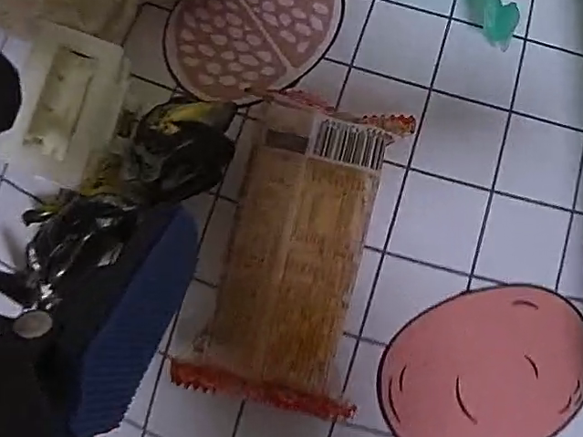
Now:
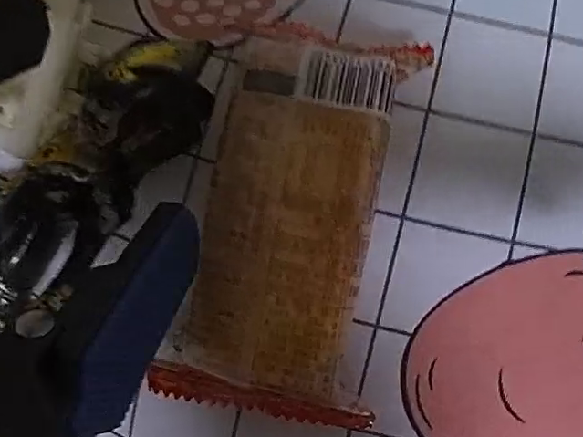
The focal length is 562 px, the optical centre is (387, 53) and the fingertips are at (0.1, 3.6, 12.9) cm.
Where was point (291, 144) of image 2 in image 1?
[302, 191]
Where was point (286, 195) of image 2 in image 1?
[297, 230]
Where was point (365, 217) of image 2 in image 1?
[356, 251]
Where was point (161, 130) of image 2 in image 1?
[195, 173]
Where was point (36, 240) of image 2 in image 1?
[81, 256]
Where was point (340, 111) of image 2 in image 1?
[341, 167]
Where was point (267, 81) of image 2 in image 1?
[285, 141]
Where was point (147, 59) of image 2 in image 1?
[186, 115]
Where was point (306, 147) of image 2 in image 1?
[313, 194]
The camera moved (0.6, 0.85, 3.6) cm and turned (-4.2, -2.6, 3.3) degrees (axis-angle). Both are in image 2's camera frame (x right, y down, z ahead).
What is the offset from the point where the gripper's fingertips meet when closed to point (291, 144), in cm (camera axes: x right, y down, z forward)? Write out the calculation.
In image 1: (302, 191)
Lens distortion: small
Corrected for the turn = (302, 191) rotated by (4.2, 2.6, -3.3) degrees = (336, 151)
Parallax in x = 336 − 291 = 45 px
Pixels from centre = 336 − 387 = -51 px
Depth = (focal length × move right − pixels from centre × move ahead) ÷ parallax = (562 × 0.6 − (-51) × 3.6) ÷ 45 = (337.2 − (-183.6)) ÷ 45 = 520.8 ÷ 45 = 11.6 cm
Right of the camera = (x − centre x) × depth ÷ focal length = (291 − 387) × 11.6 ÷ 562 = -2.0 cm
Down from the camera = (y − centre y) × depth ÷ focal length = (144 − 53) × 11.6 ÷ 562 = 1.9 cm
From the fingertips = (right, down, depth) − fingertips = (-2.0, 1.9, 11.6) − (0.1, 3.6, 12.9) = (-2.1, -1.7, -1.3) cm
Between the fingers? no
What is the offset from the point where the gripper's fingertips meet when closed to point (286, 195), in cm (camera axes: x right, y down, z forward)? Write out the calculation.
In image 1: (297, 230)
Lens distortion: small
Corrected for the turn = (297, 230) rotated by (4.2, 2.6, -3.3) degrees = (333, 189)
Parallax in x = 333 − 286 = 47 px
Pixels from centre = 333 − 387 = -54 px
Depth = (focal length × move right − pixels from centre × move ahead) ÷ parallax = (562 × 0.6 − (-54) × 3.6) ÷ 47 = (337.2 − (-194.4)) ÷ 47 = 531.6 ÷ 47 = 11.3 cm
Right of the camera ≈ -2.1 cm
Down from the camera ≈ 3.0 cm
From the fingertips = (right, down, depth) − fingertips = (-2.1, 3.0, 11.3) − (0.1, 3.6, 12.9) = (-2.2, -0.6, -1.6) cm
Between the fingers? maybe
